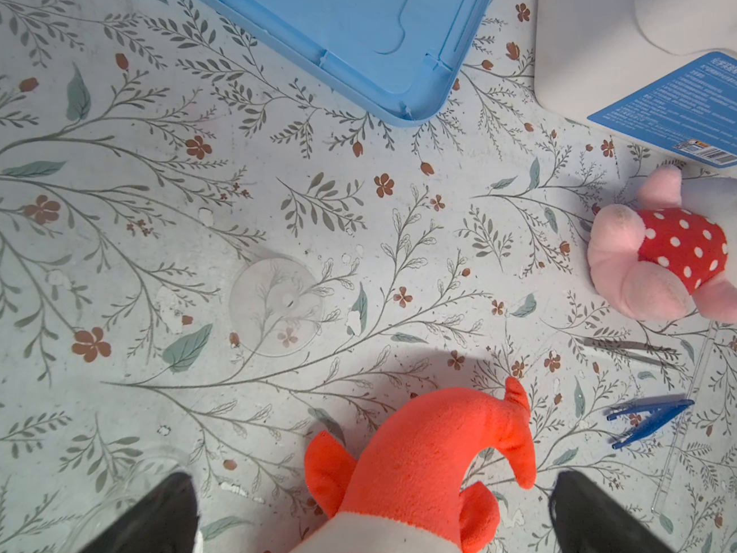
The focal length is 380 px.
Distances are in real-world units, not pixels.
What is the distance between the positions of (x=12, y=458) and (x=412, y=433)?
0.215 metres

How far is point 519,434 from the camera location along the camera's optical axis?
24.8 cm

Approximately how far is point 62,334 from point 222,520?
13.7 centimetres

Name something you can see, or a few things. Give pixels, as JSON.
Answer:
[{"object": "clear round dish", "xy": [277, 304]}]

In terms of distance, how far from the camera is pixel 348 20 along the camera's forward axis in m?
0.284

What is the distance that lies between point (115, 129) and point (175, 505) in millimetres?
227

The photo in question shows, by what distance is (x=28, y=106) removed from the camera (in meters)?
0.225

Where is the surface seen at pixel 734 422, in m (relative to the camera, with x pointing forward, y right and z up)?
(0.382, 0.379, -0.141)

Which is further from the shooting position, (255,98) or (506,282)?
(506,282)

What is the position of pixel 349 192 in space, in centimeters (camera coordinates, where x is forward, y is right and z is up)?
(27.8, -1.4, 5.7)

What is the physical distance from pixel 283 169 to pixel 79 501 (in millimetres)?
217

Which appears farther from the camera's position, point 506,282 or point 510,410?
point 506,282

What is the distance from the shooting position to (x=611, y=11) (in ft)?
0.826

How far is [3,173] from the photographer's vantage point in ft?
0.718

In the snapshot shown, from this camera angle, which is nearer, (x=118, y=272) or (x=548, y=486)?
(x=118, y=272)

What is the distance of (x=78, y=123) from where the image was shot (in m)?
0.232

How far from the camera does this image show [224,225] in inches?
9.88

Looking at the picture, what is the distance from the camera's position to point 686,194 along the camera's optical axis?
0.328 m
